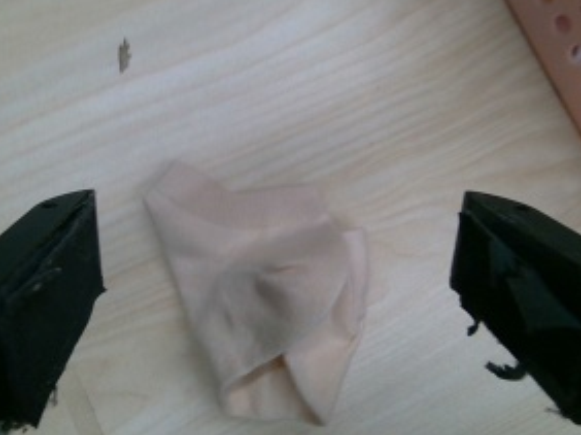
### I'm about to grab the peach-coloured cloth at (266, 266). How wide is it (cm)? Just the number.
8.5

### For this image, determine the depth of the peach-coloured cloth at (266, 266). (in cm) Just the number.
20.0

